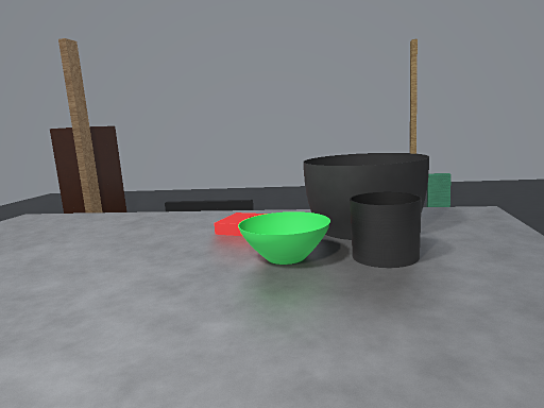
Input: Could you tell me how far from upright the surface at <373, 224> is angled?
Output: 1 deg
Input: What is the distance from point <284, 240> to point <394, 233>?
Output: 6.2 inches
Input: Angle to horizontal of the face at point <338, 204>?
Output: 81 deg
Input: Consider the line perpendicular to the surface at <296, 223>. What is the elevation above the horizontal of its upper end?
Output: 32 deg
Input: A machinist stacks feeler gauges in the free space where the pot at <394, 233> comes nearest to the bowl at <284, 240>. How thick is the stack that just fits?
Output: 1.2 inches
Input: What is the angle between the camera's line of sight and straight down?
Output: 79 deg
